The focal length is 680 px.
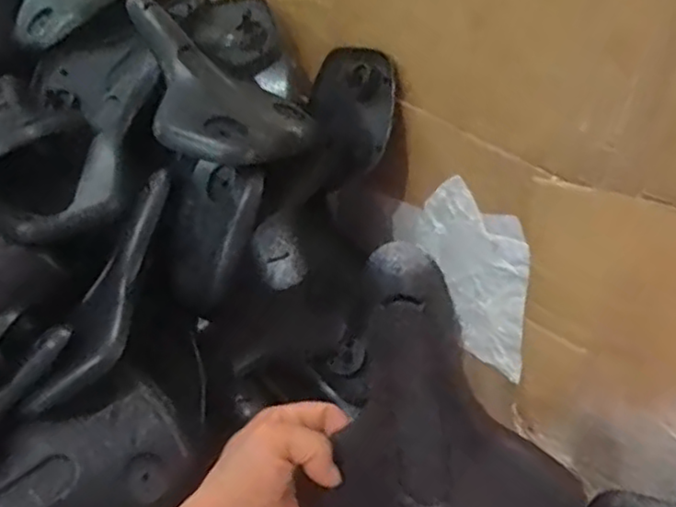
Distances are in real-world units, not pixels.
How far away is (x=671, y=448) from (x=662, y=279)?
142 millimetres

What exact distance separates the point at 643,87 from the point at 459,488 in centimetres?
31.5

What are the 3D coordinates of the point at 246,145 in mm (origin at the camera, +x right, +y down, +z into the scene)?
(-85, -100, 628)

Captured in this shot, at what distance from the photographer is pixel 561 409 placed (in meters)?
0.60

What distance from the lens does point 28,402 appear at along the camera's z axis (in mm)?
578

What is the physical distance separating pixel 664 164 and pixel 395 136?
31.6 cm

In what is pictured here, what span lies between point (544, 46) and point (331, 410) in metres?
0.35

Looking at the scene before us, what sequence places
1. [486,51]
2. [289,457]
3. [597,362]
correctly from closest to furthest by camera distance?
[289,457] < [597,362] < [486,51]

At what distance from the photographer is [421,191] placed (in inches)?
29.60

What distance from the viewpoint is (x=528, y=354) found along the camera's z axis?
2.037 ft

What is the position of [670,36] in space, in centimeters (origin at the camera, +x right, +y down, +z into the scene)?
(22.5, -14.7, 46.3)

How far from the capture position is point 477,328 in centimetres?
72.9

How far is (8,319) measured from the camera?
0.57 m

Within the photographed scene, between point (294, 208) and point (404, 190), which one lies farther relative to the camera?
point (404, 190)

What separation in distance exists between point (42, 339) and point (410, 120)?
0.42m

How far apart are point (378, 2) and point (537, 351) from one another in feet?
1.36

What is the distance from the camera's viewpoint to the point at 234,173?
63.1cm

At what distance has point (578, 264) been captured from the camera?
54.7 cm

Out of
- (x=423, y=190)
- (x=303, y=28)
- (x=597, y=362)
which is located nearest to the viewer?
(x=597, y=362)

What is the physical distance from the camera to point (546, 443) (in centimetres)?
63.7

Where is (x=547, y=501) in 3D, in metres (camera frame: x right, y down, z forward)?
(0.119, 0.141, 0.390)

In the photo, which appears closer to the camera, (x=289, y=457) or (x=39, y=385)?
(x=289, y=457)

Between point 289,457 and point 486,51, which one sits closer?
point 289,457
